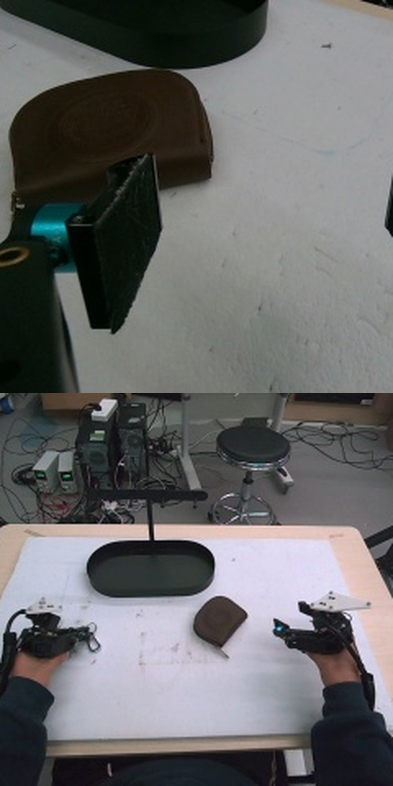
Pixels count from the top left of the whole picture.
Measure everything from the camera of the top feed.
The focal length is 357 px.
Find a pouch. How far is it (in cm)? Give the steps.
Position in the image: (112, 129)
Opposite edges: (11, 151), (207, 120)
Apparent size = sqrt((207 - 11)**2 + (151 - 120)**2) = 198 px
Physical size ~ 10.3 cm
Depth = focal length * physical size / apparent size = 357 * 10.3 / 198 = 18.6 cm
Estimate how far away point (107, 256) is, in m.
0.076
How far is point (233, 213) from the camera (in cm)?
19.4
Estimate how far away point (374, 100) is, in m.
0.259
